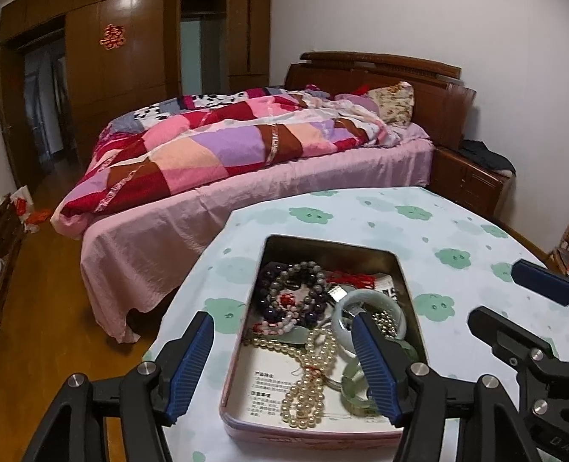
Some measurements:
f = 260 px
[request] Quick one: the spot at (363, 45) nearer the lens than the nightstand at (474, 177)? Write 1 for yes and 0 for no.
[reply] 0
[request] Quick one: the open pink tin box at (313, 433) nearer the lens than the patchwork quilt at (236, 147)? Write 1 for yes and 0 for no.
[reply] 1
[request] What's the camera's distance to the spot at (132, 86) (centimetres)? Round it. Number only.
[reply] 226
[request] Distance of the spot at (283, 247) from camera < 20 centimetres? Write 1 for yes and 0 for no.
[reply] 0
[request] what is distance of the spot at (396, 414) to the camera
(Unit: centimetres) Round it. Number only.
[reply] 6
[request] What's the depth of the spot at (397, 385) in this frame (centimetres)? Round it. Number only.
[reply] 6
